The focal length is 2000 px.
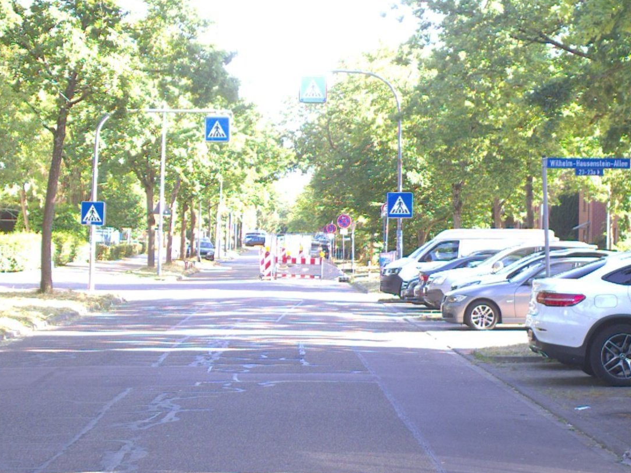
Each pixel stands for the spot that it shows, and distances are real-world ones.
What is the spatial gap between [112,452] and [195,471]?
1.53 meters

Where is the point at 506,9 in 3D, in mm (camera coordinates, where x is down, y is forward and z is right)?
(-5655, 50049, 4762)

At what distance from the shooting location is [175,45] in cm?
5269

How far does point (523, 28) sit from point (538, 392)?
27.5 meters

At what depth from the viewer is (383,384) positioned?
72.8ft

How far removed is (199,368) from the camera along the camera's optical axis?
82.0 feet

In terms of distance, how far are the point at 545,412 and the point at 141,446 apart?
579 centimetres

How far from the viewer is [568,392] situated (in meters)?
21.9

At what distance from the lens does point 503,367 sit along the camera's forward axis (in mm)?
26842

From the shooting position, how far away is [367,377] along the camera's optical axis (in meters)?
23.6

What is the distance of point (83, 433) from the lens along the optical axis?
16.6m

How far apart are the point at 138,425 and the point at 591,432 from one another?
4.03 m

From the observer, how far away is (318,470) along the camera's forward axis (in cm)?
1373

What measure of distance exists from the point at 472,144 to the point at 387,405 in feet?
161

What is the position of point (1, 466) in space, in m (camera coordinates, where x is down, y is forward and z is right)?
(1.62, 14.17, -2.23)

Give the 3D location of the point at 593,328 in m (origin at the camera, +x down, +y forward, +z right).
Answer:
(1.06, 23.15, 3.22)

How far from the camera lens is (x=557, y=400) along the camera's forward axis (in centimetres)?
2118
